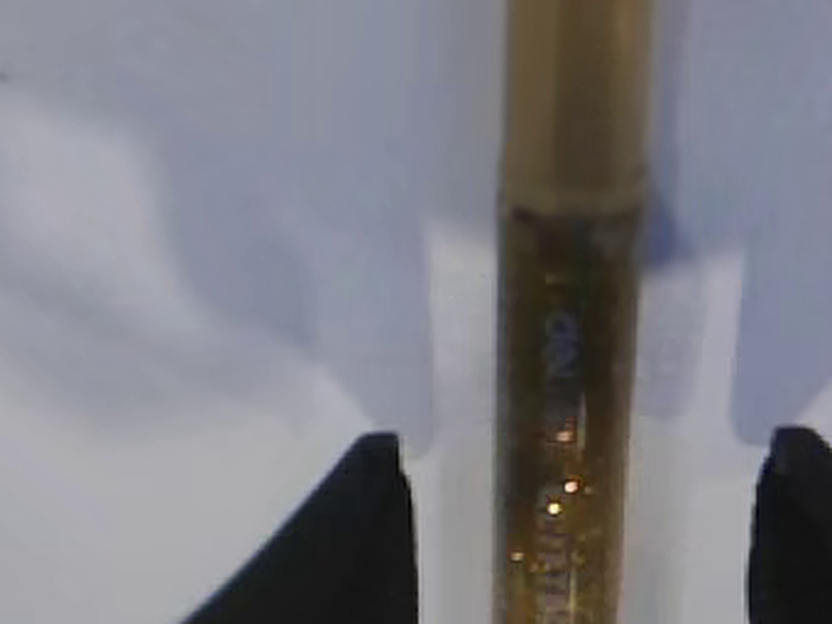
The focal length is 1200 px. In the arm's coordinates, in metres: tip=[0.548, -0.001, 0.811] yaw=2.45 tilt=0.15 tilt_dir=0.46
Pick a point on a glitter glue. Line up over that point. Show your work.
Glitter glue: pixel (566, 409)
Where the gripper would land: (579, 448)
Error right in the image: about -0.001 m
Error up in the image: about 0.004 m
Image right, in the arm's axes = (cos(yaw), sin(yaw)) = (cos(2.45), sin(2.45)) = (-0.770, 0.638)
Image up, in the arm's axes = (-sin(yaw), cos(yaw)) = (-0.638, -0.770)
Move = error right * image right + error up * image up = -0.001 * (-0.770, 0.638) + 0.004 * (-0.638, -0.770) = (-0.002, -0.004) m
New position = tip + move = (0.548, -0.001) + (-0.002, -0.004) = (0.546, -0.005) m
Distance to move = sqrt((-0.002)^2 + (-0.004)^2) = 0.004 m
Lined up already (within 0.02 m)? 0.004 < 0.02, so yes
